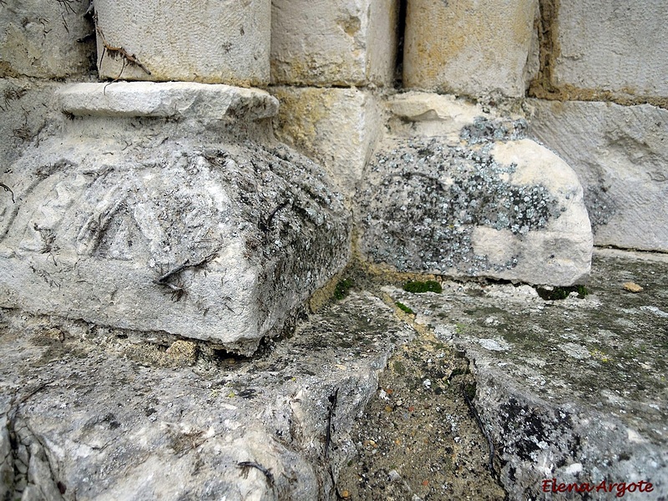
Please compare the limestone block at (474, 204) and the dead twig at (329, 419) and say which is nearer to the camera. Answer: dead twig
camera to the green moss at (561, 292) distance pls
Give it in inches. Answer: 30.0
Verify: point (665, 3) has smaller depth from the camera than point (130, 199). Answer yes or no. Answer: No
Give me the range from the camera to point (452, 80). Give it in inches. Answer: 32.6
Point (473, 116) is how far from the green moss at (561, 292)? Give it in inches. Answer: 8.8
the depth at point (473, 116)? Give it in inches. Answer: 32.2
